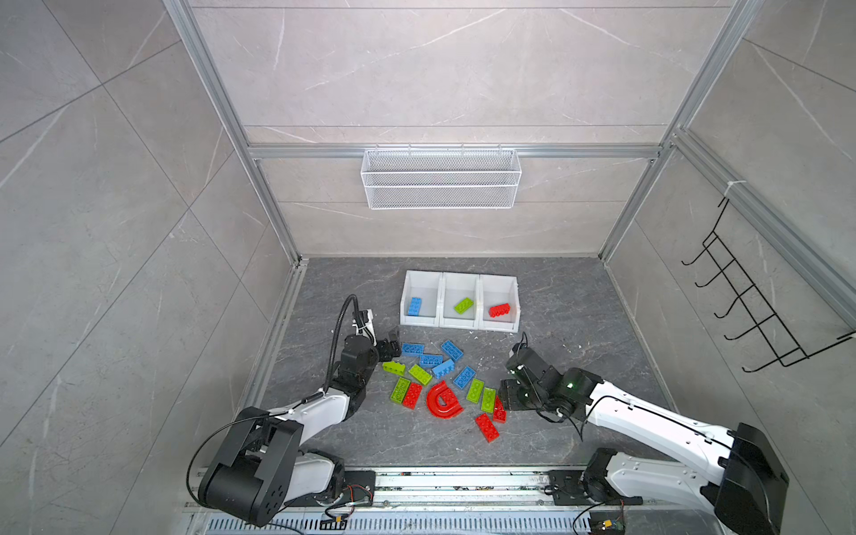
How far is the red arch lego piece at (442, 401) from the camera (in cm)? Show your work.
Physical size ≈ 9.9 cm
Endpoints: (431, 385), (452, 417)
Size in the image = √((452 − 431)² + (417 − 385)²) = 38 px
Focal length ≈ 320 px
Depth = focal length × physical size / size in the image = 320 × 9.9 / 38 = 83.4 cm
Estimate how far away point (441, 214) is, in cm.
112.4
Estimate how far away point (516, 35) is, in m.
0.736
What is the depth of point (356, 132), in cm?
90.3
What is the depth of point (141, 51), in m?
0.618
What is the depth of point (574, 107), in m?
0.864
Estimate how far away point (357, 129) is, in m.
0.897
